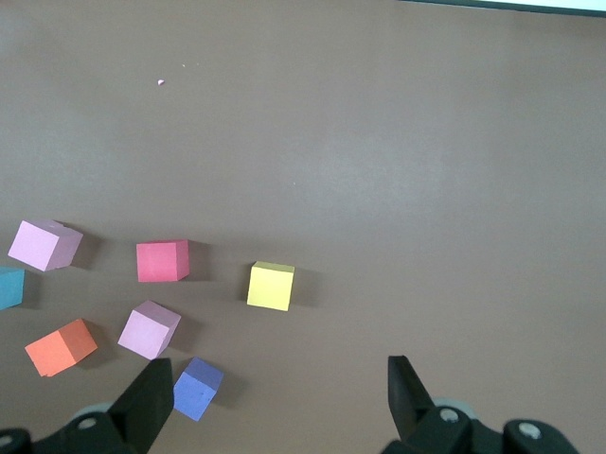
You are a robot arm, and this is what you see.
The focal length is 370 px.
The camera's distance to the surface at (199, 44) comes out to 0.588m.
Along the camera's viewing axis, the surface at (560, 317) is 0.614m out.
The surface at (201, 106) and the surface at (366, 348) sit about 0.487m from each other.
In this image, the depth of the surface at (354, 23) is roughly 0.584m.
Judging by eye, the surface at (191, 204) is 0.604m from the camera.
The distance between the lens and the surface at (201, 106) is 0.594m.
